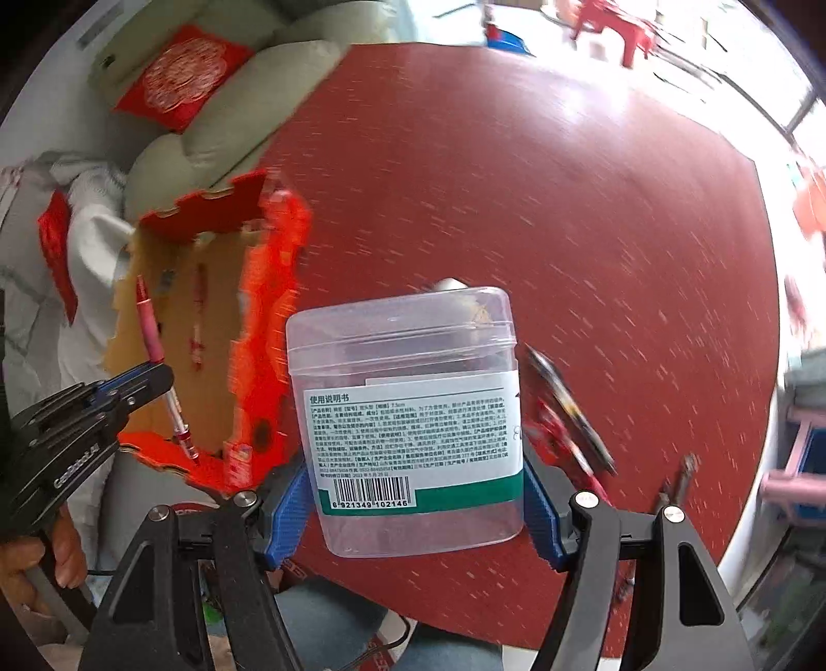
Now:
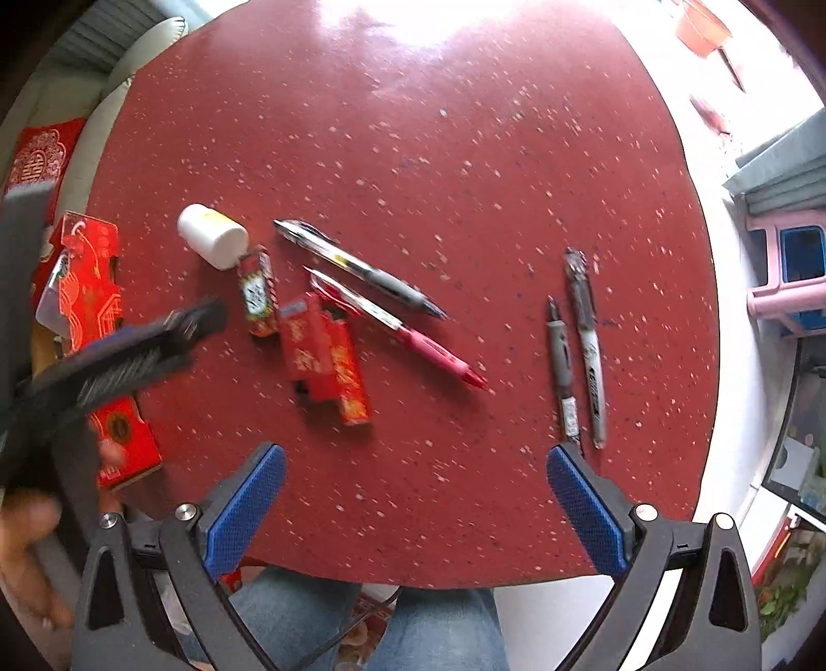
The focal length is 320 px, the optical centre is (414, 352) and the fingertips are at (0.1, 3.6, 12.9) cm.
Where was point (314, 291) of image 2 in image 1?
[542, 422]
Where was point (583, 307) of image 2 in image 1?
[681, 491]
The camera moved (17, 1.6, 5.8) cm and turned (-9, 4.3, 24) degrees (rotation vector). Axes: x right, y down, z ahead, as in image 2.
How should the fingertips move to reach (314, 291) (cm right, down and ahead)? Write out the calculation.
In image 1: (542, 422)
Lens distortion: too large to triangulate
Depth ≈ 21.3 cm
Right of the camera ≈ -7.0 cm
Down from the camera ≈ -4.3 cm
From the fingertips = (right, down, depth) − fingertips = (-7.0, -4.3, 21.3) − (0.1, 3.6, 12.9) = (-7.1, -7.9, 8.4) cm
Would closing now pinch that exact spot? no
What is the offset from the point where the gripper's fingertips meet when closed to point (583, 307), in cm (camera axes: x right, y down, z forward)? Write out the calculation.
In image 1: (681, 491)
Lens distortion: too large to triangulate
Depth ≈ 18.9 cm
Right of the camera ≈ 11.1 cm
Down from the camera ≈ -2.9 cm
From the fingertips = (right, down, depth) − fingertips = (11.1, -2.9, 18.9) − (0.1, 3.6, 12.9) = (11.0, -6.5, 6.0) cm
Would closing now pinch that exact spot? no
